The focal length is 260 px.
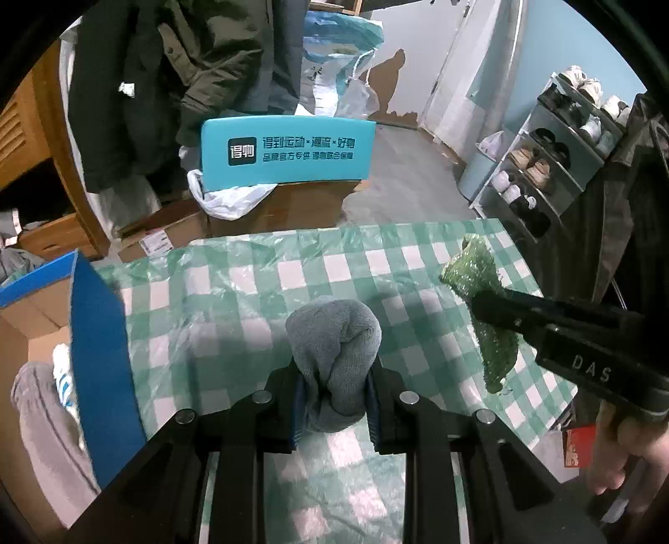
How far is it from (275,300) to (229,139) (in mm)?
302

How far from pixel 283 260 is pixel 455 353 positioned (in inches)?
10.05

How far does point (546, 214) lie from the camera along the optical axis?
0.793m

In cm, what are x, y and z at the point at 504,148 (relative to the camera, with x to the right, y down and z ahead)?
(83.9, -65.7, 91.9)

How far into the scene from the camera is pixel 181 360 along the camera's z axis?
8.43 inches

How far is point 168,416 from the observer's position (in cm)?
18.7

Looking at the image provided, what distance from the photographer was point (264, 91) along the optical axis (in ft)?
1.202

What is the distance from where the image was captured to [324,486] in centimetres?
19.0

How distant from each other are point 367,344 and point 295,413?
38mm

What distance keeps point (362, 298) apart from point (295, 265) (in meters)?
0.092

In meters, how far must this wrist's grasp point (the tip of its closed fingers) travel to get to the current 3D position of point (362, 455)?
0.170

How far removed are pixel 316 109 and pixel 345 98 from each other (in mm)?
70

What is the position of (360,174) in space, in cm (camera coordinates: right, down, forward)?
(6.0, -23.5, 52.3)

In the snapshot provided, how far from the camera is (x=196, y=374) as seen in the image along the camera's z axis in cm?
21.0

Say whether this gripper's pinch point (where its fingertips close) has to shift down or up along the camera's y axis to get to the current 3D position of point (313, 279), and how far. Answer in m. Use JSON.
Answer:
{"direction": "up", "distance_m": 0.039}

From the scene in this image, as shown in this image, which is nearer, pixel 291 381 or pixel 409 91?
pixel 291 381

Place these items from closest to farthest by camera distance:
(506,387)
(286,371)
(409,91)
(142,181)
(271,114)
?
(286,371) < (506,387) < (271,114) < (142,181) < (409,91)

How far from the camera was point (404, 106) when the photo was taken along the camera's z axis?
1.412 m

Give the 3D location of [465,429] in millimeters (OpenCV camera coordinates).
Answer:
(41, 45, 62)

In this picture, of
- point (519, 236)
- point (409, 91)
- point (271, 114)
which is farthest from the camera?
point (409, 91)

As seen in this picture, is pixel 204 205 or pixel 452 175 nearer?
pixel 204 205

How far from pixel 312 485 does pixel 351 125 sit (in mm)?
565

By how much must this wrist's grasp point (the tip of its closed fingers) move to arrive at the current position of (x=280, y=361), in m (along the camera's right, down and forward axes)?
(-0.054, 0.046, 0.121)

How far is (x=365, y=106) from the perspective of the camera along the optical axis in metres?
0.471

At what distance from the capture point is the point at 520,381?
0.968 ft

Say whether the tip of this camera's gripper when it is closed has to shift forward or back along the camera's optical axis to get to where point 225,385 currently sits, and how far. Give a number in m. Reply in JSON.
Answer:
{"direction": "forward", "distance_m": 0.085}

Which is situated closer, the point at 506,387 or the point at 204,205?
the point at 506,387
